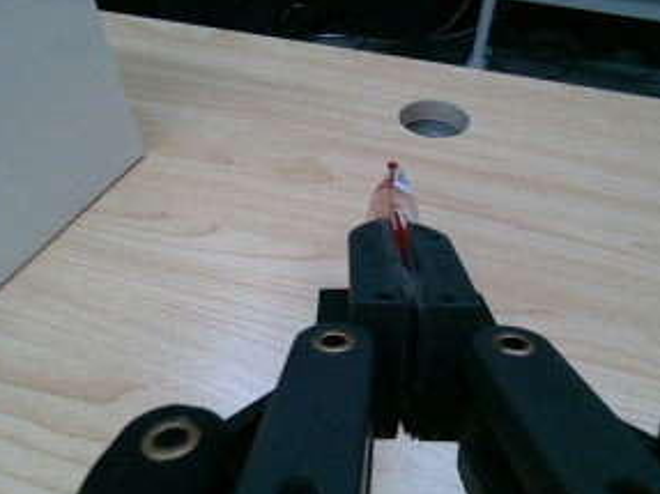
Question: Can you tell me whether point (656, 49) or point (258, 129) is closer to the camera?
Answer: point (258, 129)

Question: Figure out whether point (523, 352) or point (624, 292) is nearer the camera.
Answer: point (523, 352)

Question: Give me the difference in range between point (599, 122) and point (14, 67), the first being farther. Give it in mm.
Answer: 115

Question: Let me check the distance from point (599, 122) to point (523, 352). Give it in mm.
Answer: 338

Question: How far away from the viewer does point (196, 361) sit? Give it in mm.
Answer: 222

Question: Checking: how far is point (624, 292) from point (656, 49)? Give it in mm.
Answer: 1997

